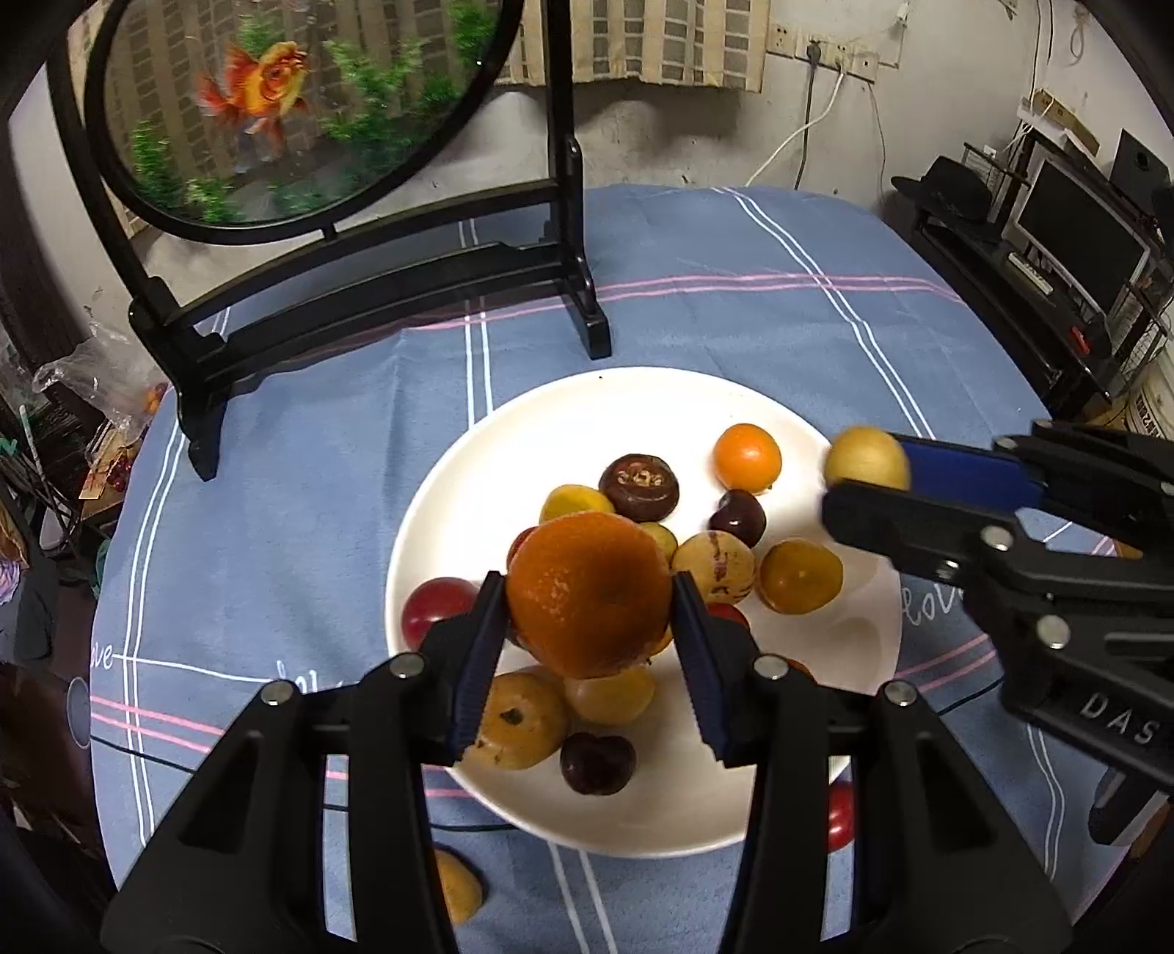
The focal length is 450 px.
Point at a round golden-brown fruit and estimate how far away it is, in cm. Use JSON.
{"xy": [588, 584], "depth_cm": 10.2}
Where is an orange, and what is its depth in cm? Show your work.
Pixel: (748, 459)
Endpoints: (741, 490), (754, 425)
Span in pixels = √((754 - 741)² + (490 - 425)²) = 66 px
Physical span ≈ 3.5 cm
Depth = focal length × physical span / span in pixels = 450 × 3.5 / 66 = 23.9 cm
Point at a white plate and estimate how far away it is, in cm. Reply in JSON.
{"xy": [556, 435], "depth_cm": 25.8}
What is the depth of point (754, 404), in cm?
25.1
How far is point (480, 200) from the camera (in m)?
0.26
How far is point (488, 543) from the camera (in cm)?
23.2
